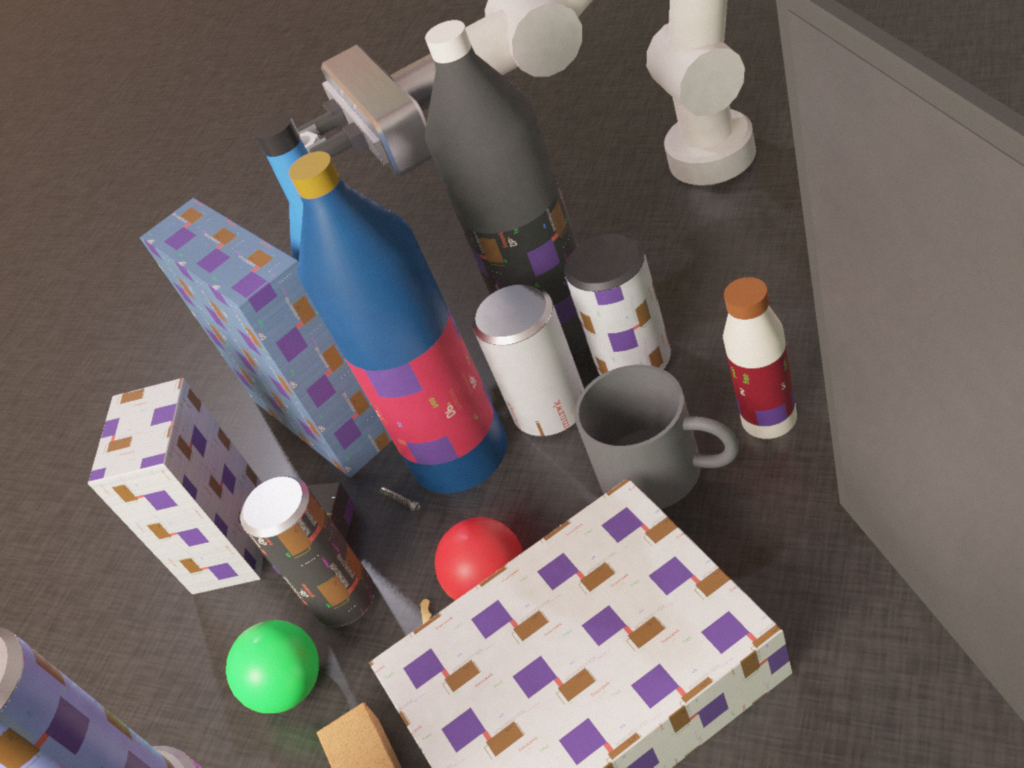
Q: Give me the range from the camera to the bolt @ (402, 499). In m, please. Tell me briefly.
A: Depth: 0.912m.
Q: What is the distance between the camera and the box @ (178, 485), in m? Tell me briefly.
A: Approximately 0.815m.
Q: Find the depth of the surface at (506, 504). In m, please. Tell me briefly.
A: Estimated at 0.885m.
Q: I need to know: is the surface at (240, 471) nearer the camera than the bottle @ (758, 360) is?
A: No
Q: Determine the distance from the bolt @ (402, 499) to the can @ (308, 550). In m, please. Tell me briefly.
A: That's roughly 0.145m.
Q: Depth reading at the surface at (742, 6), in m? Tell me briefly.
A: The camera is 1.285m from the surface at (742, 6).
Q: Please estimate how far the box @ (178, 485) lies from the bottle @ (758, 360). In m, please. Tell me briefly.
A: It comes to 0.440m.
